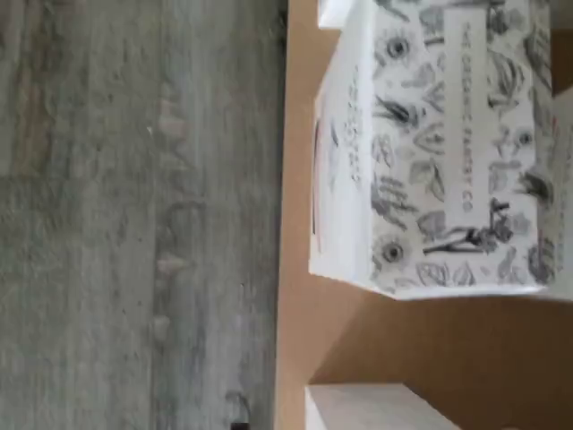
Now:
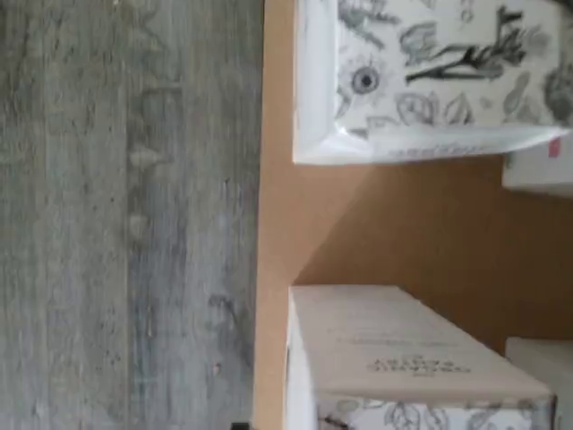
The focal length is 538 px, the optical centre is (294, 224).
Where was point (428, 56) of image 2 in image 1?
[439, 235]
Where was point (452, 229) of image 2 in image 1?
[451, 332]
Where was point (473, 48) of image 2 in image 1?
[473, 230]
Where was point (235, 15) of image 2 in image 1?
[252, 140]
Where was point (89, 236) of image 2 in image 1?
[116, 337]
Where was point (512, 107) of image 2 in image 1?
[504, 273]
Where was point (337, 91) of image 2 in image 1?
[372, 260]
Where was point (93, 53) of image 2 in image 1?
[128, 173]
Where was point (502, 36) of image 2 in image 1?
[494, 221]
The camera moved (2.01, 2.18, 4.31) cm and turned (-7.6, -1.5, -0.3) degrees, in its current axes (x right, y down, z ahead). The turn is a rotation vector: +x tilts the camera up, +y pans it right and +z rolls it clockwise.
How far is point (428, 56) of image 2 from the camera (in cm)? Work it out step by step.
In image 1: (439, 235)
Lens distortion: small
Corrected for the turn = (439, 235) rotated by (7.6, 1.5, 0.3) degrees = (455, 164)
Parallax in y = 164 - 56 = 108 px
Pixels from centre = 164 - 224 = -60 px
Depth = (focal length × move down - pixels from centre × move ahead) / parallax = (538 × 2.18 - (-60) × 4.31) / 108 = (1172.84 - (-258.6)) / 108 = 1431.44 / 108 = 13.3 cm
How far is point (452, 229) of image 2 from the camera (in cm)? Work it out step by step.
In image 1: (451, 332)
Lens distortion: small
Corrected for the turn = (451, 332) rotated by (7.6, 1.5, 0.3) degrees = (463, 261)
Parallax in y = 261 - 229 = 32 px
Pixels from centre = 261 - 224 = 37 px
Depth = (focal length × move down - pixels from centre × move ahead) / parallax = (538 × 2.18 - 37 × 4.31) / 32 = (1172.84 - 159.47) / 32 = 1013.37 / 32 = 31.7 cm
